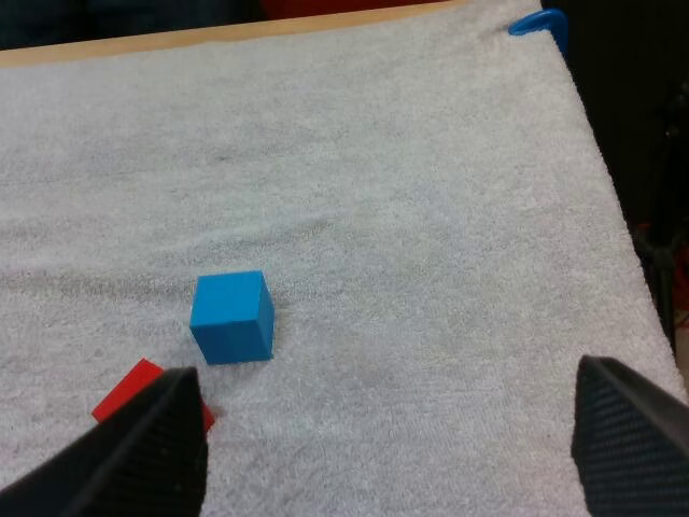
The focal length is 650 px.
The Euclidean distance from the blue cube near (230,316) to pixel (622,346) measures 0.22m.
The estimated depth of pixel (449,232) from the camera is 0.45m.
As far as I can tell, the blue cube near (230,316) is 0.37m from the camera.
The vector from pixel (451,324) to pixel (409,145) has a length of 0.18m.
